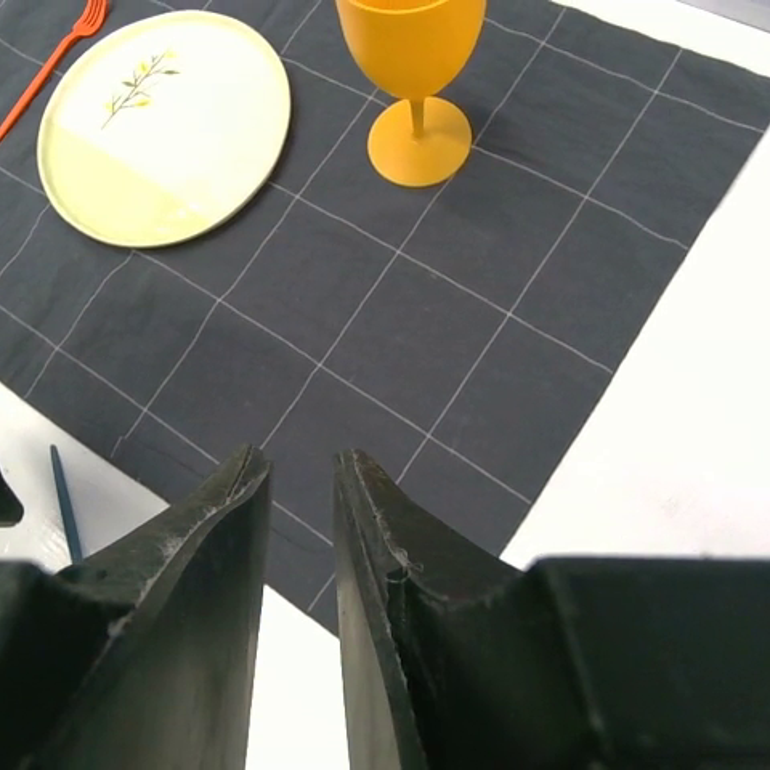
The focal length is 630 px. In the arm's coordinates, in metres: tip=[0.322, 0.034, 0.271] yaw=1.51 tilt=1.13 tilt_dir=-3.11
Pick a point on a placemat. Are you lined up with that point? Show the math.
Placemat: at (445, 329)
Going straight down, the gripper lands at: (384, 510)
Offset right in the image ≈ 0.043 m
Offset up in the image ≈ 0.118 m
Image right, in the arm's axes = (cos(yaw), sin(yaw)) = (cos(1.51), sin(1.51)) = (0.061, 0.998)
Image up, in the arm's axes = (-sin(yaw), cos(yaw)) = (-0.998, 0.061)
Move = offset right · image right + offset up · image up = 0.043 · (0.061, 0.998) + 0.118 · (-0.998, 0.061) = (-0.115, 0.050) m
Goal = tip + move = (0.322, 0.034) + (-0.115, 0.050) = (0.207, 0.084) m
Length of the move = √((-0.115)² + 0.050²) = 0.125 m
Lined up (within 0.02 m)? 0.125 ≥ 0.02, so no
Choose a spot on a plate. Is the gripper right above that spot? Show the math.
Plate: at (166, 124)
Going straight down, the gripper lands at: (384, 510)
Offset right in the image ≈ -0.165 m
Offset up in the image ≈ 0.300 m
Image right, in the arm's axes = (cos(yaw), sin(yaw)) = (cos(1.51), sin(1.51)) = (0.061, 0.998)
Image up, in the arm's axes = (-sin(yaw), cos(yaw)) = (-0.998, 0.061)
Move = offset right · image right + offset up · image up = -0.165 · (0.061, 0.998) + 0.300 · (-0.998, 0.061) = (-0.309, -0.146) m
Goal = tip + move = (0.322, 0.034) + (-0.309, -0.146) = (0.013, -0.112) m
Length of the move = √((-0.309)² + (-0.146)²) = 0.342 m
Lined up (within 0.02 m)? 0.342 ≥ 0.02, so no
